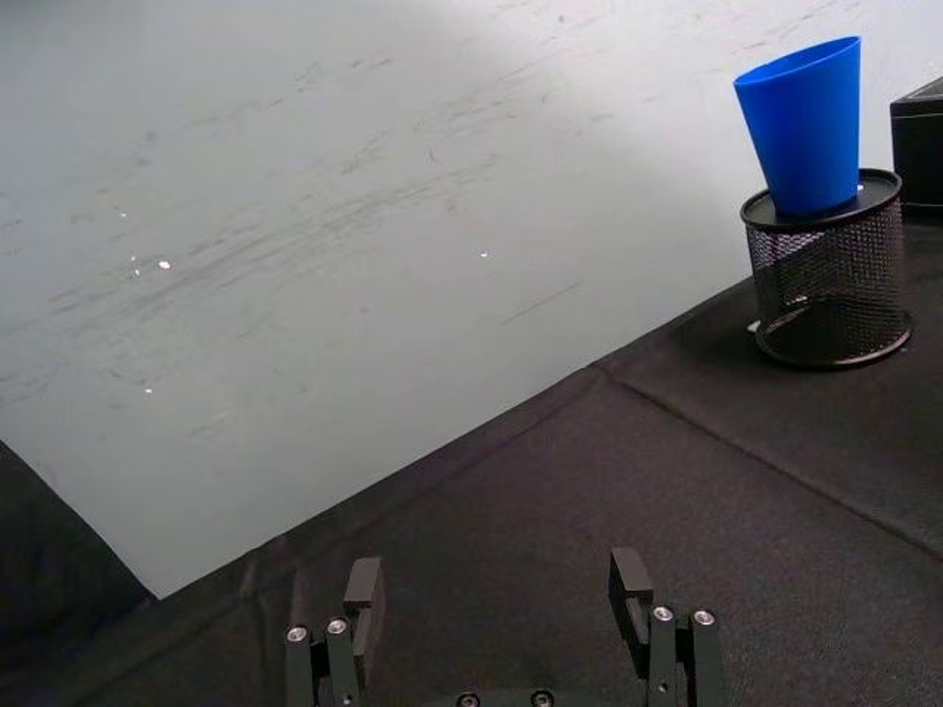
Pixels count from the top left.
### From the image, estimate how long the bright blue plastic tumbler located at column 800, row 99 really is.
Approximately 9.3 centimeters.

